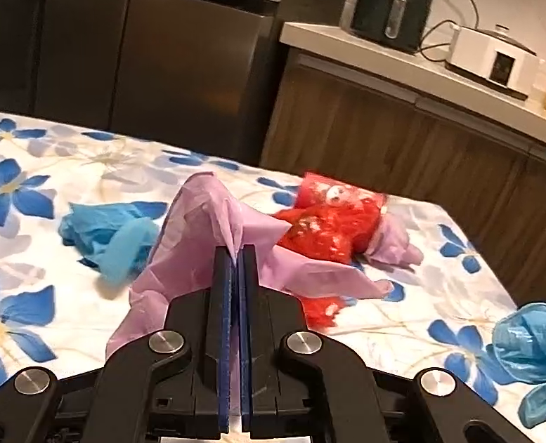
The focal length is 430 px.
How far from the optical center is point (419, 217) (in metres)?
0.573

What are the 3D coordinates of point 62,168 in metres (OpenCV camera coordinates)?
(-0.211, -0.049, 0.393)

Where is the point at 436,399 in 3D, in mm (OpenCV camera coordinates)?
(30, 33, 70)

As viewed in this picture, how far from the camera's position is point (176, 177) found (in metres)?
0.448

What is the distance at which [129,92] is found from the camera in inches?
38.76

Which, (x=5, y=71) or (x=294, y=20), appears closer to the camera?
(x=294, y=20)

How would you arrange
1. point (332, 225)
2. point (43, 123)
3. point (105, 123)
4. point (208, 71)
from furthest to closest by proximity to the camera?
point (105, 123)
point (208, 71)
point (43, 123)
point (332, 225)

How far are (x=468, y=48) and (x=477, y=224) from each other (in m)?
0.479

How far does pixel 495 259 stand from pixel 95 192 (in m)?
0.920

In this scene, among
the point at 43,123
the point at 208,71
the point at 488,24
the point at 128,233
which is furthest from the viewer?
the point at 488,24

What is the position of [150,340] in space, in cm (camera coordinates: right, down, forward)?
(-2.4, 2.5, 8.1)

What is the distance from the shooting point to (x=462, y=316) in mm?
385

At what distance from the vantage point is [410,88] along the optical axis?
34.40 inches

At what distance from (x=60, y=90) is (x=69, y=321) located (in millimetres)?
1057

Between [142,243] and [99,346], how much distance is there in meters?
0.076

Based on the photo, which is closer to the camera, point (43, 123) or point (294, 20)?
point (43, 123)

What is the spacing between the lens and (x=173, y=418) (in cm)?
7.1

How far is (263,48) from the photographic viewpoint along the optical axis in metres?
0.864

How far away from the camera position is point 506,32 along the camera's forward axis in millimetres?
1009

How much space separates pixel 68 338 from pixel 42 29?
1152 millimetres

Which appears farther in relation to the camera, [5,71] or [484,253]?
[5,71]

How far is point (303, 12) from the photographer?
0.981 m

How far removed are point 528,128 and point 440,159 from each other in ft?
0.717
